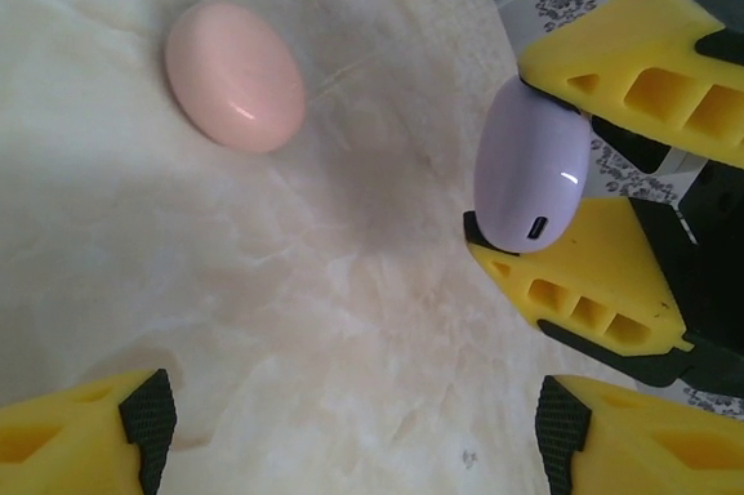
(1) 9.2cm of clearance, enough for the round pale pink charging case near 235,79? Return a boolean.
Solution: True
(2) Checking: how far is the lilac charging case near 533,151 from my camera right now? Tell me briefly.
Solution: Close to 11.6cm.
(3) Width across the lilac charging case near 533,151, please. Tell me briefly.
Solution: Approximately 2.9cm.
